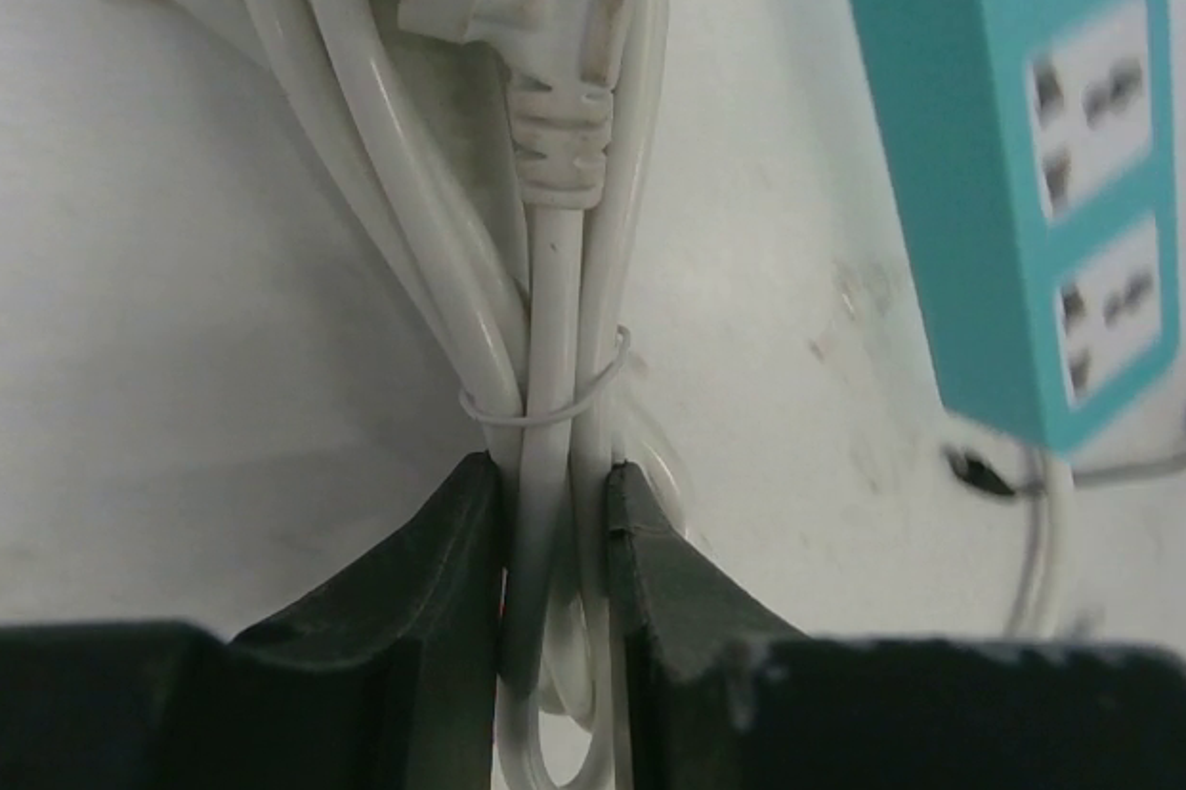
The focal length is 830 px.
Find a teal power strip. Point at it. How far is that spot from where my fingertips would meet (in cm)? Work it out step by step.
Where the fingertips would meet: at (557, 474), depth ≈ 14.9 cm
Teal power strip: at (1009, 2), depth ≈ 14.3 cm
Ahead = object depth - fingertip depth = 14.3 - 14.9 = -0.6 cm
Right of the fingertips ≈ 7.9 cm
Down from the fingertips ≈ -8.3 cm
Straight-line distance = sqrt(ahead^2 + right^2 + down^2) = sqrt((-0.6)^2 + 7.9^2 + (-8.3)^2) = 11.5 cm
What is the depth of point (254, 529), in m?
0.144
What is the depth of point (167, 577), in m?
0.140
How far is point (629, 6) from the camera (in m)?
0.110
